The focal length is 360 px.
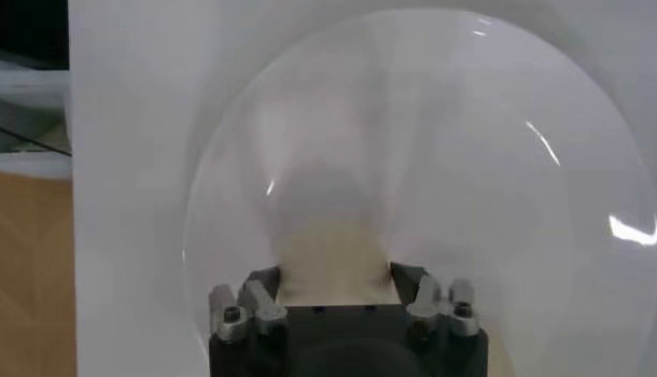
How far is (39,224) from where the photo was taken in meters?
1.005

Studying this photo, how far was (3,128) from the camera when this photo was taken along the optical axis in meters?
0.759

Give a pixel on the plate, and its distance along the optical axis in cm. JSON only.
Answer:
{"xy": [499, 155], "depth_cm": 25.8}

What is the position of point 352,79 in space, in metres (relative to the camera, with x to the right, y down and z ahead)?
(0.017, -0.075, 0.245)

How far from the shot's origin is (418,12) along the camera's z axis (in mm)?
235

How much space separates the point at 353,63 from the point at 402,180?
0.288 feet

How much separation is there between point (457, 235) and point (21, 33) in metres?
0.832

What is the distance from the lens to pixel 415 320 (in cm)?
15.3

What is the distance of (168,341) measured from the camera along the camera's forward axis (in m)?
0.251

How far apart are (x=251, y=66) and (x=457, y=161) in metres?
0.164

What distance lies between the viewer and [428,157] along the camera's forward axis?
10.10 inches

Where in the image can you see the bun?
(336, 252)

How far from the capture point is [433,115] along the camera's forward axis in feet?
0.835

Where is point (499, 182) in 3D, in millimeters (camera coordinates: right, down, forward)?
(125, -4, 259)

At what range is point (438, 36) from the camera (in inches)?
9.49

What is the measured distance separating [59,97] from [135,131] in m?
0.687
